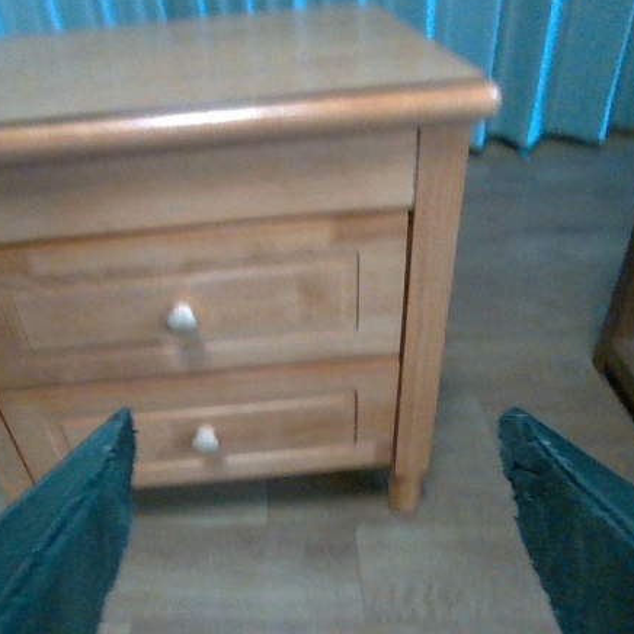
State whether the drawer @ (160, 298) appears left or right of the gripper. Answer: To line up with the drawer @ (160, 298), the gripper must shift left.
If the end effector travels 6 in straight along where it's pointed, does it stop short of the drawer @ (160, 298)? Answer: Yes
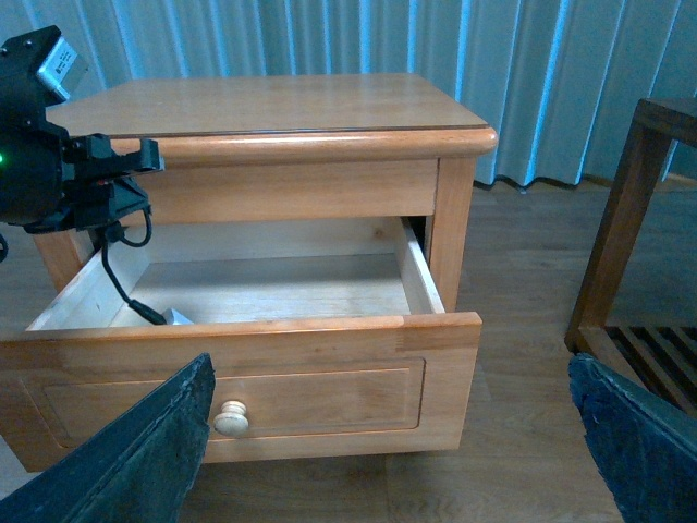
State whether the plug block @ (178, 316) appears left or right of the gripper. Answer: To line up with the plug block @ (178, 316), the gripper must shift left.
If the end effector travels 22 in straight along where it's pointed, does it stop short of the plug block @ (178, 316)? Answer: No
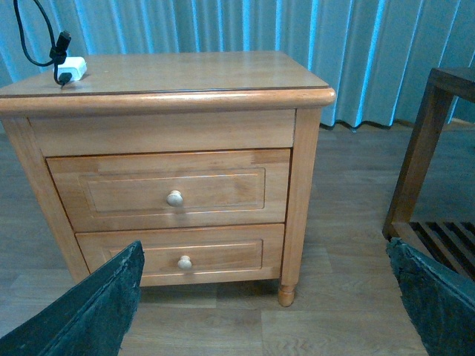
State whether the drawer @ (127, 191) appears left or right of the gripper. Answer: To line up with the drawer @ (127, 191), the gripper must shift left.
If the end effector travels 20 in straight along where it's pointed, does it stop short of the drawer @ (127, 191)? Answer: No
